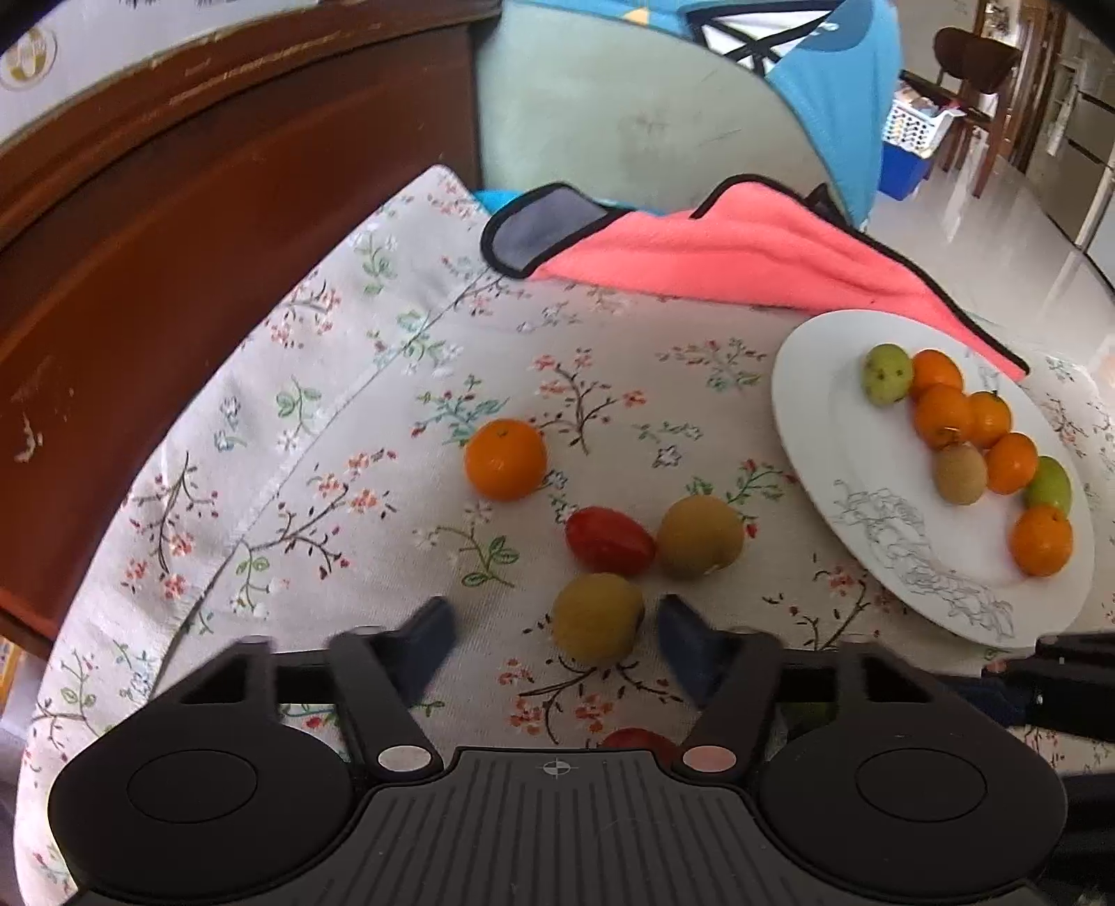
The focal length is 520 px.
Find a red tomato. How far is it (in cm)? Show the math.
Location: (605, 539)
Endpoints: (565, 535), (655, 547)
Size in the image = √((655 − 565)² + (547 − 535)²) = 91 px
True size ≈ 3.0 cm
Depth = focal length × true size ÷ size in the image = 520 × 3.0 ÷ 91 = 17.1 cm
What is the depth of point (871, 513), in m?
0.18
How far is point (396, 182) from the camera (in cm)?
28.0
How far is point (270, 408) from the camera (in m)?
0.21
